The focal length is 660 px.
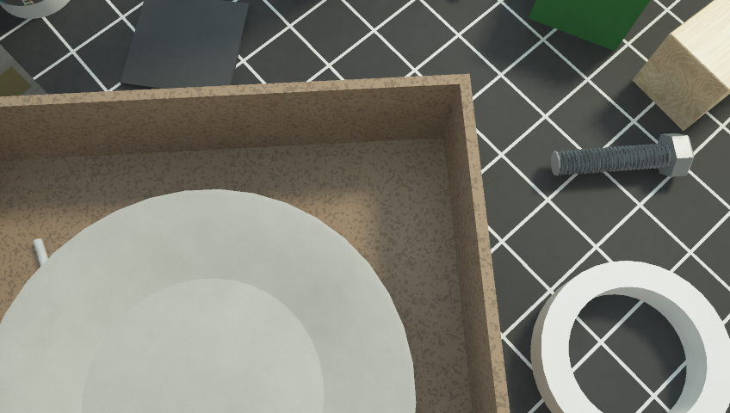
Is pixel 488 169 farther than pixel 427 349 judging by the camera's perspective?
Yes

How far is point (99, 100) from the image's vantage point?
1.163 ft

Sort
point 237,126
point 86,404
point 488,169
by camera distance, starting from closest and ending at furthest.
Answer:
point 86,404 → point 237,126 → point 488,169

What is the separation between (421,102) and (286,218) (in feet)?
0.333

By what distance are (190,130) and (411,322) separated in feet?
0.571

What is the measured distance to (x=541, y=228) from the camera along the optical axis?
0.412 meters

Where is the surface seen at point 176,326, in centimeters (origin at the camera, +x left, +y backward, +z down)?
(10.5, -36.9, 6.7)

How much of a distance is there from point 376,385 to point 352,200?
0.118 meters

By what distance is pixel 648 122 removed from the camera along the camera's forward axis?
1.426ft

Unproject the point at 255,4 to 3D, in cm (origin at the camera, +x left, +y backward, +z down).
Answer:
(7.6, -46.1, -14.0)

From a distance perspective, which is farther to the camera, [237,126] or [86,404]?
[237,126]

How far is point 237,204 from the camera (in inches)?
14.84

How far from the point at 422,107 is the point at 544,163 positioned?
9.7 centimetres

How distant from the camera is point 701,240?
410 millimetres

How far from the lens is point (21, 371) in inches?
13.75

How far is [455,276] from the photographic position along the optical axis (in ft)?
1.310

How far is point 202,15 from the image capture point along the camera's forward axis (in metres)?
0.454
